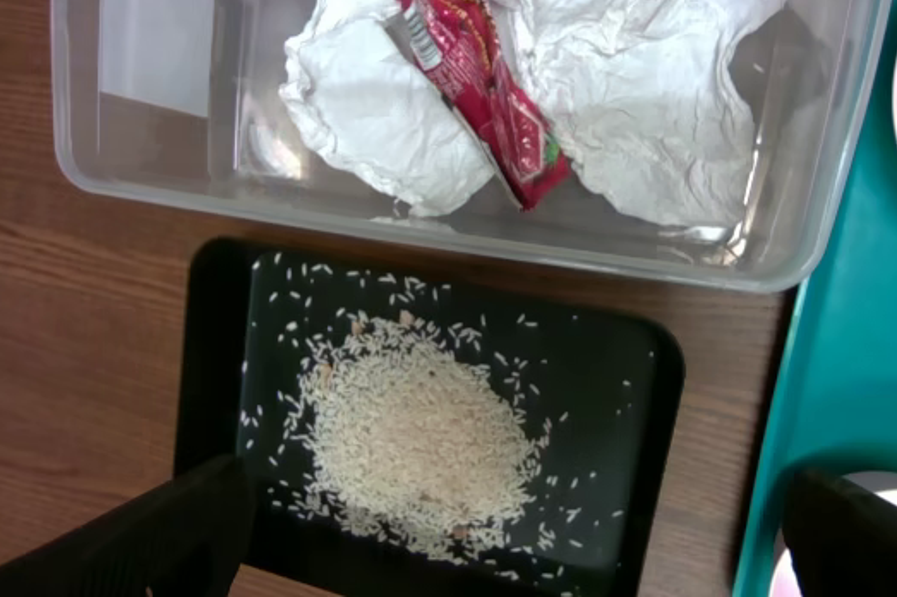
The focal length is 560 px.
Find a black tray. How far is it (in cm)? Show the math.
Location: (601, 349)
Edge pixels: (182, 395), (658, 489)
Apparent size = sqrt((658 - 182)^2 + (489 - 395)^2) = 485 px
True size: about 27.6 cm
Distance from the camera = focal length * true size / apparent size = 560 * 27.6 / 485 = 31.9 cm
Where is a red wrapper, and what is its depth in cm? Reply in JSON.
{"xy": [453, 31], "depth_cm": 26.9}
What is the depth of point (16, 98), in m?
0.372
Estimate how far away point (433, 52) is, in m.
0.278
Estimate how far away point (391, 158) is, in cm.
30.0
